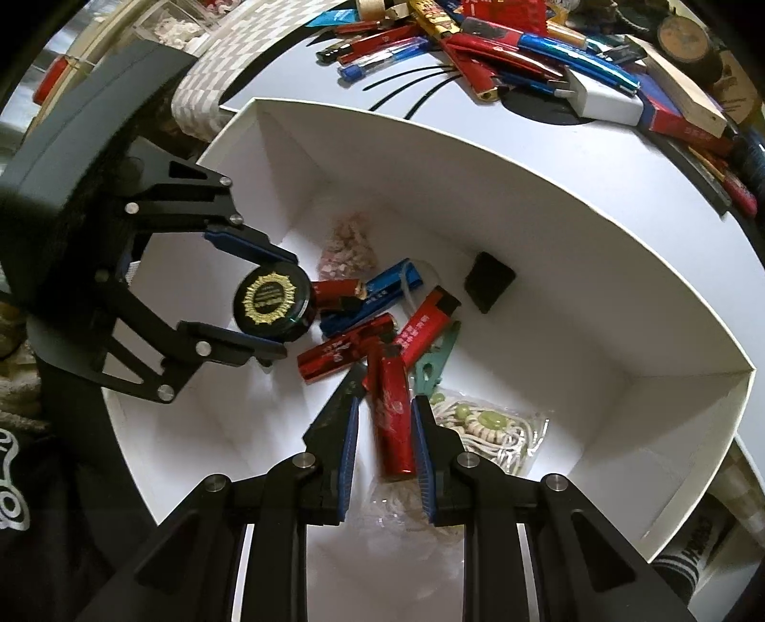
- the red lighter near (349, 346) real width: 2.1 centimeters.
- front-most of the white box near (598, 335), the red lighter near (349, 346): The white box.
- the gold emblem near (269, 296) z-depth: 15.0 centimeters.
